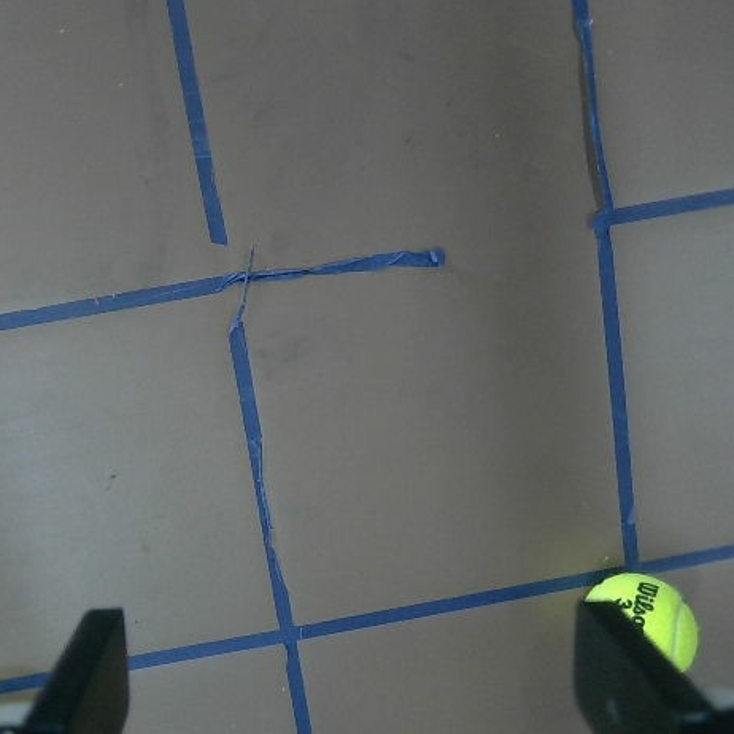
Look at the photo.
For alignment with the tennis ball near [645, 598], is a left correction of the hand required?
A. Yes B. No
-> B
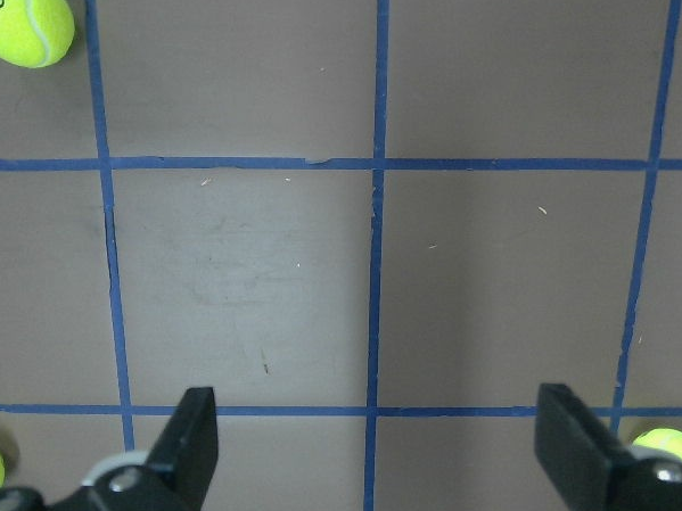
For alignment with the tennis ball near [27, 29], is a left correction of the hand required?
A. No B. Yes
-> B
